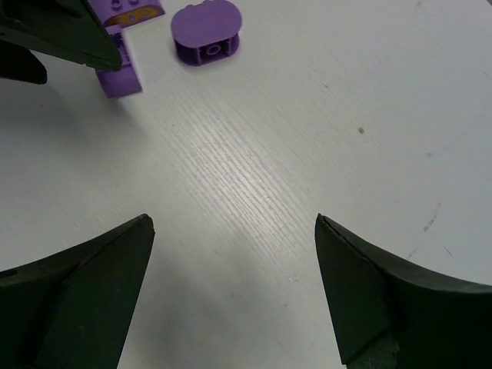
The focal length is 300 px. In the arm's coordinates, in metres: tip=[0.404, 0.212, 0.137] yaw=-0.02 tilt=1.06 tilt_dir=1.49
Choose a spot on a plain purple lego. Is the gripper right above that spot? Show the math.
Plain purple lego: pixel (205, 28)
Where the gripper would land: (225, 230)
Gap right in the image: about -0.021 m
Gap up in the image: about 0.173 m
Image right, in the arm's axes = (cos(yaw), sin(yaw)) = (cos(-0.02), sin(-0.02)) = (1.000, -0.020)
Image up, in the arm's axes = (-sin(yaw), cos(yaw)) = (0.020, 1.000)
Move = gap right * image right + gap up * image up = -0.021 * (1.000, -0.020) + 0.173 * (0.020, 1.000) = (-0.018, 0.173) m
New position = tip + move = (0.404, 0.212) + (-0.018, 0.173) = (0.386, 0.385) m
Distance to move = sqrt((-0.018)^2 + 0.173^2) = 0.174 m
Lined up (within 0.02 m)? 0.174 >= 0.02, so no
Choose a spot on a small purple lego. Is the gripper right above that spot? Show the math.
Small purple lego: pixel (120, 84)
Where the gripper would land: (225, 230)
Gap right in the image: about -0.095 m
Gap up in the image: about 0.126 m
Image right, in the arm's axes = (cos(yaw), sin(yaw)) = (cos(-0.02), sin(-0.02)) = (1.000, -0.020)
Image up, in the arm's axes = (-sin(yaw), cos(yaw)) = (0.020, 1.000)
Move = gap right * image right + gap up * image up = -0.095 * (1.000, -0.020) + 0.126 * (0.020, 1.000) = (-0.092, 0.128) m
New position = tip + move = (0.404, 0.212) + (-0.092, 0.128) = (0.312, 0.340) m
Distance to move = sqrt((-0.092)^2 + 0.128^2) = 0.158 m
Lined up (within 0.02 m)? 0.158 >= 0.02, so no
